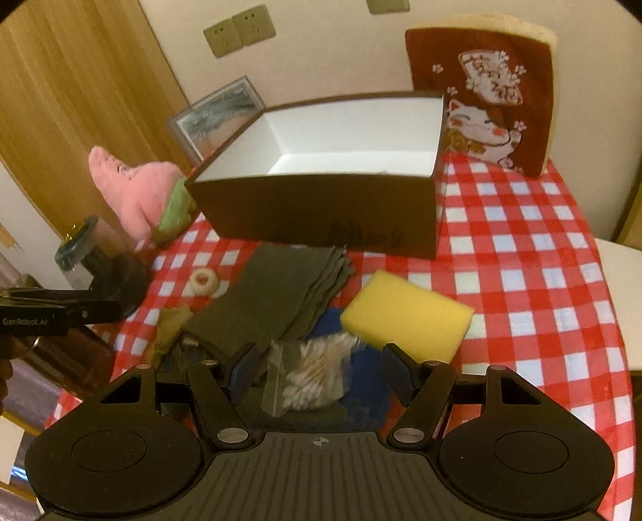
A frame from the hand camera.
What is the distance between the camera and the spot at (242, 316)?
331 millimeters
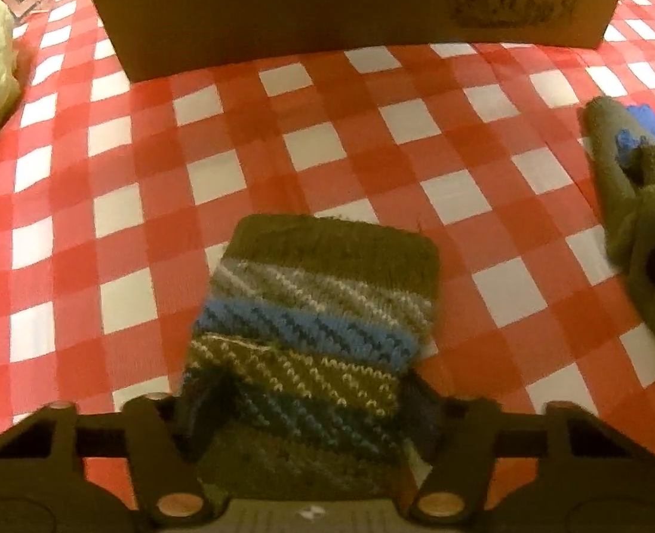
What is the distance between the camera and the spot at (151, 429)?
83 millimeters
